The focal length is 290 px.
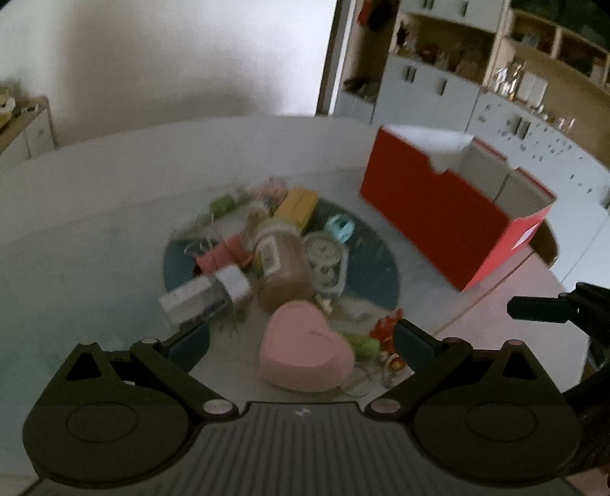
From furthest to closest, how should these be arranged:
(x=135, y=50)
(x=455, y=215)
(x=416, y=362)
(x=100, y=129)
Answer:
(x=100, y=129) → (x=135, y=50) → (x=455, y=215) → (x=416, y=362)

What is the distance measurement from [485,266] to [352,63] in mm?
3095

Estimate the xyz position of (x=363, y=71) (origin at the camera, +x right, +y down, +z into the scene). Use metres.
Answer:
(0.673, -1.985, 2.590)

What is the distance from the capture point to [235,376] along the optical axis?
186mm

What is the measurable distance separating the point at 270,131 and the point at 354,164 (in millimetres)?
184

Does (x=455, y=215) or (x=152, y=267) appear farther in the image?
(x=455, y=215)

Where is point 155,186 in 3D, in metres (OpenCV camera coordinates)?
(-0.195, -0.092, 0.340)

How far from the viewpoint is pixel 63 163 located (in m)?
0.361

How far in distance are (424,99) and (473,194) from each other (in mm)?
2204

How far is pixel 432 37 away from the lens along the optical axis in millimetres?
1826

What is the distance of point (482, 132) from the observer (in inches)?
61.97

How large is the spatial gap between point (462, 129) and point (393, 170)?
193.6cm

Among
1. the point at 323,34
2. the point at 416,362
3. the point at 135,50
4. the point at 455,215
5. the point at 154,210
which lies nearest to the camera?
the point at 416,362

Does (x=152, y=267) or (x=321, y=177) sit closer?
(x=152, y=267)

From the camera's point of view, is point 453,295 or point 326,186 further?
point 326,186

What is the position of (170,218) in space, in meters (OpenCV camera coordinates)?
(-0.148, -0.041, 0.298)

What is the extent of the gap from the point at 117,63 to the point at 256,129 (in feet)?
2.611

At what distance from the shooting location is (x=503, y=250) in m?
0.266

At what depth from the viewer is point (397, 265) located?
0.299 metres

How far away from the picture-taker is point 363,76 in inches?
102.99

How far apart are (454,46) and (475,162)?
227.5cm

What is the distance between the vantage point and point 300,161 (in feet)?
1.456

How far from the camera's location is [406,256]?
0.313 metres
